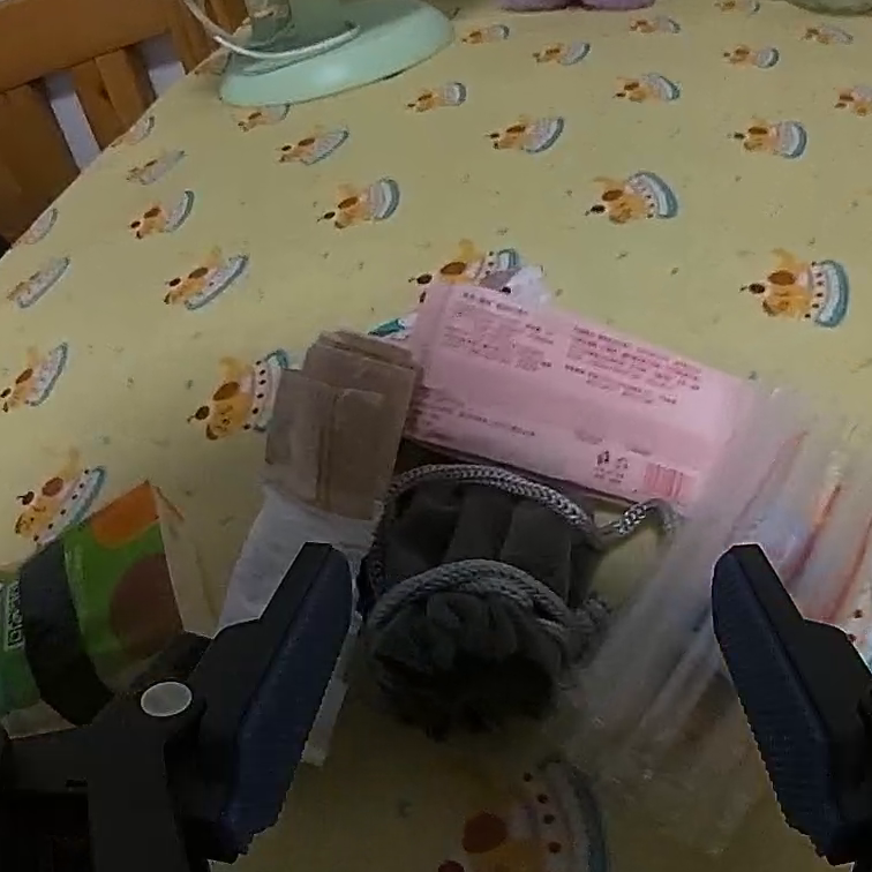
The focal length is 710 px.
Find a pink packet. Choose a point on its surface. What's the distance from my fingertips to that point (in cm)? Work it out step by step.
Where the fingertips would meet: pixel (535, 572), depth ~ 12.9 cm
Pink packet: pixel (564, 397), depth ~ 15.6 cm
Ahead = object depth - fingertip depth = 15.6 - 12.9 = 2.7 cm
Right of the fingertips ~ 0.7 cm
Down from the fingertips ~ -3.2 cm
Distance = sqrt(ahead**2 + right**2 + down**2) = sqrt(2.7**2 + 0.7**2 + (-3.2)**2) = 4.2 cm
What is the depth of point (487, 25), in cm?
46.6
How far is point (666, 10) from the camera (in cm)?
45.7
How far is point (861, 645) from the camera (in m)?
0.139
